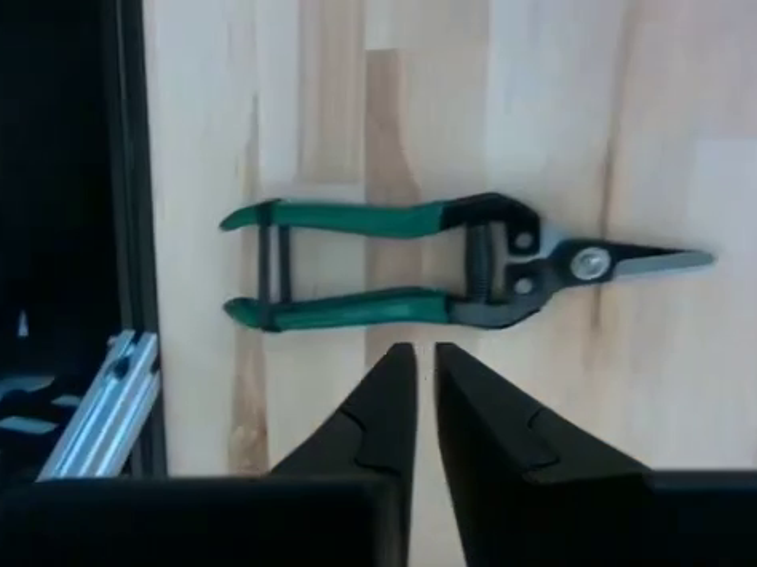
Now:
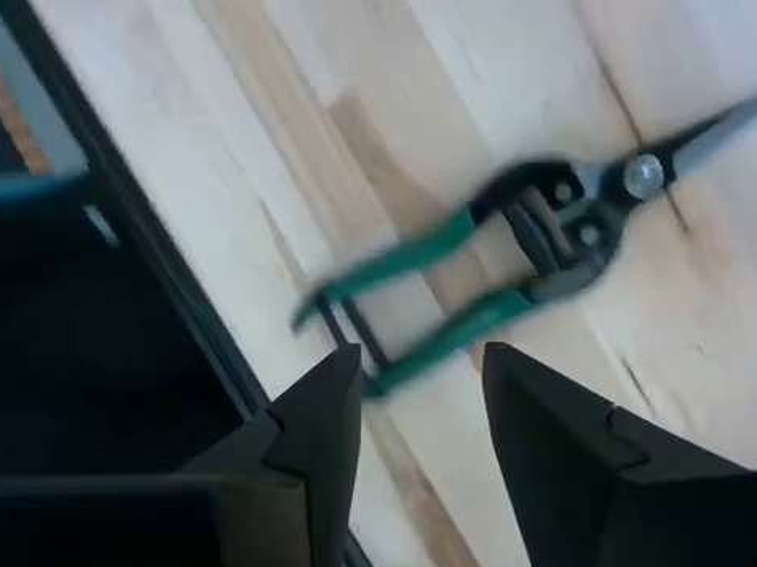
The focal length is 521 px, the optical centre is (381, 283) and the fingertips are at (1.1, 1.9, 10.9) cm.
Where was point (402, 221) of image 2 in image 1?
[374, 189]
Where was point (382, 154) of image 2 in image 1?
[392, 122]
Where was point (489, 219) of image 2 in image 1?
[452, 229]
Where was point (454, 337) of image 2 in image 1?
[364, 310]
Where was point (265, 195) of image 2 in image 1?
[263, 92]
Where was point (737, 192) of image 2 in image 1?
[647, 314]
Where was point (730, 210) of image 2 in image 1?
[635, 325]
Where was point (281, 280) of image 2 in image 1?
[234, 178]
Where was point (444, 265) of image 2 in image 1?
[389, 246]
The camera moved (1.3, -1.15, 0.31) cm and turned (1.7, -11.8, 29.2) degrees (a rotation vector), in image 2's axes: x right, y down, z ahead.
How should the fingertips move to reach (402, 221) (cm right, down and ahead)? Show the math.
Match in image 1: (374, 189)
Lens distortion: small
Without the rotation = (374, 189) rotated by (-1.7, 11.8, -29.2) degrees = (436, 192)
Disparity in x = 436 - 402 = 34 px
Pixels from centre = 436 - 381 = 55 px
Depth = (focal length · move right - pixels from centre · move ahead) / disparity = (521 · 1.3 - 55 · 0.31) / 34 = (677.3 - 17.05) / 34 = 660.25 / 34 = 19.4 cm
Right of the camera = (x - centre x) · depth / focal length = (402 - 381) · 19.4 / 521 = 0.8 cm
Down from the camera = (y - centre y) · depth / focal length = (221 - 283) · 19.4 / 521 = -2.3 cm
From the fingertips = (right, down, depth) - fingertips = (0.8, -2.3, 19.4) - (1.1, 1.9, 10.9) = (-0.3, -4.2, 8.5) cm
Between the fingers? no
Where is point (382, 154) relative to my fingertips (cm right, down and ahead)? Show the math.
Match in image 1: (392, 122)
Lens distortion: small
Without the rotation = (392, 122) rotated by (-1.7, 11.8, -29.2) degrees = (419, 125)
Disparity in x = 419 - 382 = 37 px
Pixels from centre = 419 - 381 = 38 px
Depth = (focal length · move right - pixels from centre · move ahead) / disparity = (521 · 1.3 - 38 · 0.31) / 37 = (677.3 - 11.78) / 37 = 665.52 / 37 = 18.0 cm
Right of the camera = (x - centre x) · depth / focal length = (382 - 381) · 18.0 / 521 = 0.0 cm
Down from the camera = (y - centre y) · depth / focal length = (154 - 283) · 18.0 / 521 = -4.5 cm
From the fingertips = (right, down, depth) - fingertips = (0.0, -4.5, 18.0) - (1.1, 1.9, 10.9) = (-1.1, -6.4, 7.1) cm
Between the fingers? no
